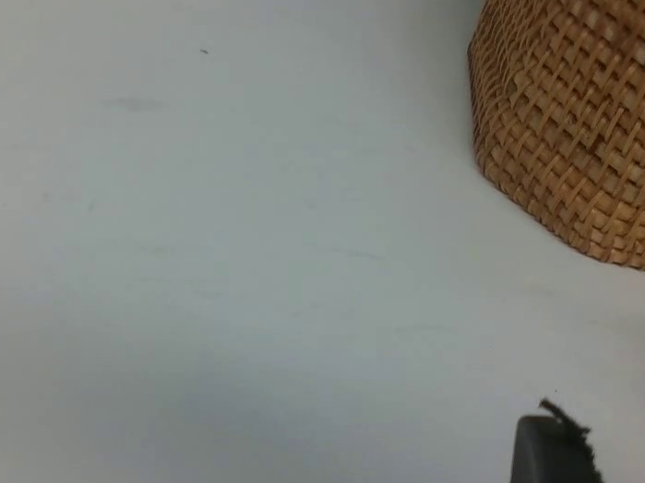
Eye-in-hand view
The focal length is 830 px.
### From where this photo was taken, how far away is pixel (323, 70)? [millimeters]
362 mm.

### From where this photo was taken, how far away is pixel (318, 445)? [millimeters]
227 mm.

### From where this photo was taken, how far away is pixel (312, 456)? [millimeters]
224 mm.

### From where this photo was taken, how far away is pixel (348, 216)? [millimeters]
298 mm.

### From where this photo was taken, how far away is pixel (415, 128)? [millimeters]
349 mm.

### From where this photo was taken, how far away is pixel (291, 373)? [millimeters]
242 mm.

